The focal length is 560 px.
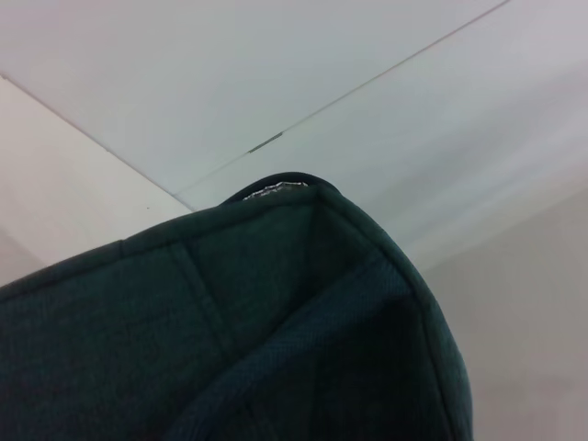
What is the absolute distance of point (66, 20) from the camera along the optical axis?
1.261ft

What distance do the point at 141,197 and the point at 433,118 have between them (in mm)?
402

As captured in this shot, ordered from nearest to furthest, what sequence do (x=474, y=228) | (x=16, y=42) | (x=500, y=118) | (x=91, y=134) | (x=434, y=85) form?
(x=16, y=42), (x=91, y=134), (x=434, y=85), (x=500, y=118), (x=474, y=228)

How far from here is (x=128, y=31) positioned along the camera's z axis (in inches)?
16.28

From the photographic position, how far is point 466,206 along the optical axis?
3.822 ft

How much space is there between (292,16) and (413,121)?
30.6cm

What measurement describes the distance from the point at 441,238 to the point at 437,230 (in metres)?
0.079

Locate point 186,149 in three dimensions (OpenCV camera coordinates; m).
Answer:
(-0.103, -0.075, 0.571)

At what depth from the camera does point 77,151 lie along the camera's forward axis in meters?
0.468

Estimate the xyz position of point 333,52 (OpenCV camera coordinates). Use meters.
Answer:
(0.043, -0.161, 0.533)

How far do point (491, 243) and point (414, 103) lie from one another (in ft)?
3.190

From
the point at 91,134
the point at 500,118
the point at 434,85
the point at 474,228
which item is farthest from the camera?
the point at 474,228

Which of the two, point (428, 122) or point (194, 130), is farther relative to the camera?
point (428, 122)

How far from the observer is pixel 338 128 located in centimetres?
66.0

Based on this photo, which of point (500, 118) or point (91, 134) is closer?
point (91, 134)

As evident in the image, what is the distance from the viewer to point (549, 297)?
1.507m

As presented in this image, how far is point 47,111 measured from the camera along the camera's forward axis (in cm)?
44.7

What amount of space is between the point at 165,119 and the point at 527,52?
1.501 feet

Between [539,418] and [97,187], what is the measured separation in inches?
55.10

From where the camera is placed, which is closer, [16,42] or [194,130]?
[16,42]

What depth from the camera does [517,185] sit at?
1.185 meters

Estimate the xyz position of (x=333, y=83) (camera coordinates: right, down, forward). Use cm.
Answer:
(4.6, -14.4, 57.6)

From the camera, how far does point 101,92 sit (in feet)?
1.494
